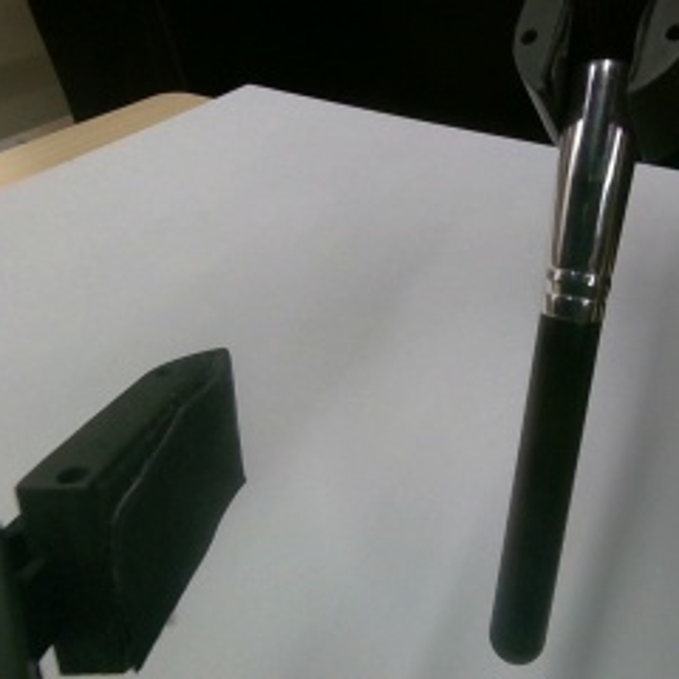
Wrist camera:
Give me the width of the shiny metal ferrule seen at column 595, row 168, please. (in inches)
Just about 0.5 in.
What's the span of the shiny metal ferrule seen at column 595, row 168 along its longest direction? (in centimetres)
Looks like 4.5 cm.
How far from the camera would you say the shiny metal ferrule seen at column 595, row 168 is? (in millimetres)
I'd estimate 103 mm.
